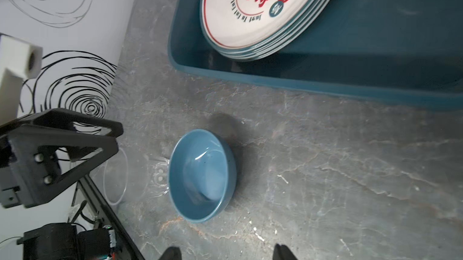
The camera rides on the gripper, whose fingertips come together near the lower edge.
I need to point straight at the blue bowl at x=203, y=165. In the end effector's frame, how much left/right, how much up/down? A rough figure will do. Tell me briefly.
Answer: Move 0.03 metres left and 0.09 metres down.
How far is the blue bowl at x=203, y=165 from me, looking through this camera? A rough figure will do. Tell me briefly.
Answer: About 0.32 metres from the camera.
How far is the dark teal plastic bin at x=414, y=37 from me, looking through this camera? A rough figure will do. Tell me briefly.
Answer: About 0.18 metres from the camera.
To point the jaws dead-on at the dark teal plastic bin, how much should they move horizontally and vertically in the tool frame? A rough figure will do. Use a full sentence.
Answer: Move 0.17 metres right and 0.08 metres up to align with the dark teal plastic bin.
